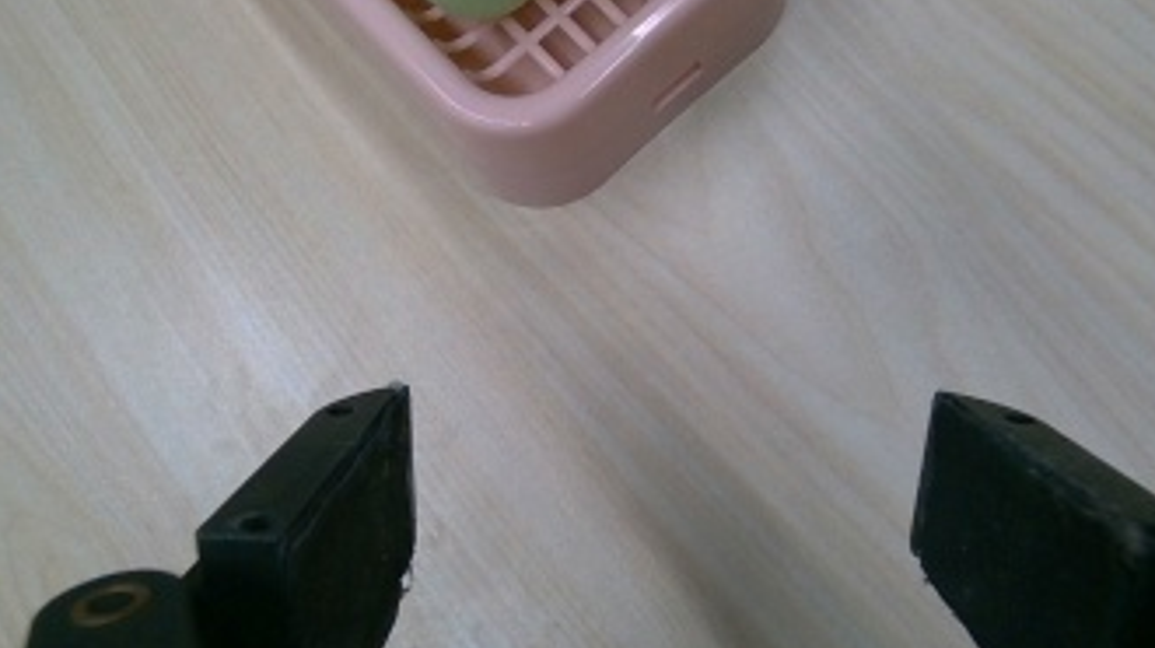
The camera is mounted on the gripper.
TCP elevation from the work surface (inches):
2.0
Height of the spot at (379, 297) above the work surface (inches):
0.0
